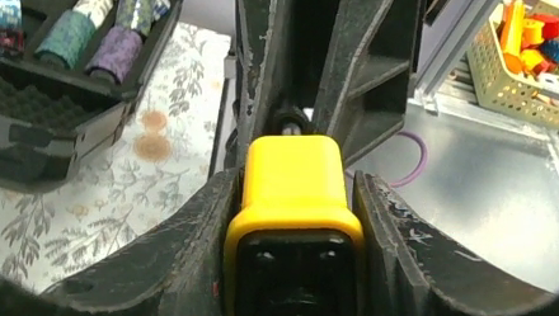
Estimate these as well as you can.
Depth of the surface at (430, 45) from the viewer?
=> About 77.5 centimeters.
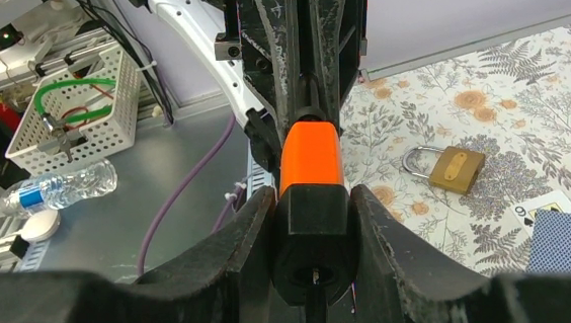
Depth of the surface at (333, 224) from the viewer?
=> About 10.9 centimeters.
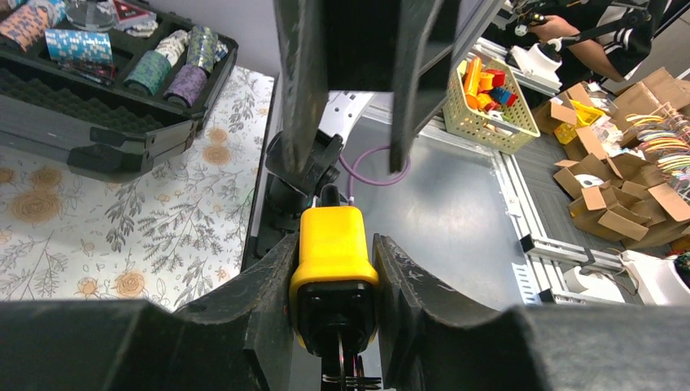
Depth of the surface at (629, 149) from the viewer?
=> About 259.8 centimeters.
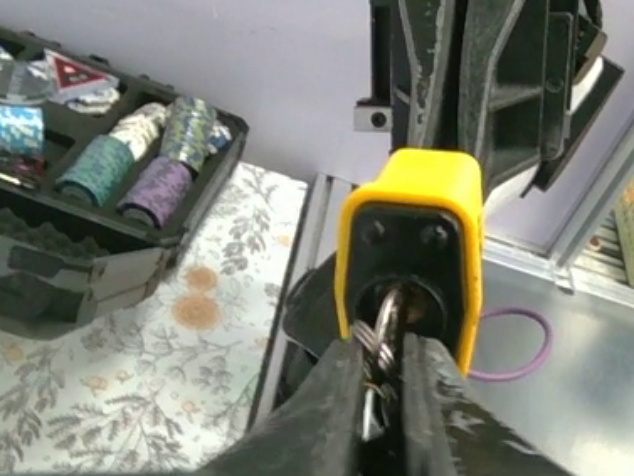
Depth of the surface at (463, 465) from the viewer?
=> About 7.9 centimeters.
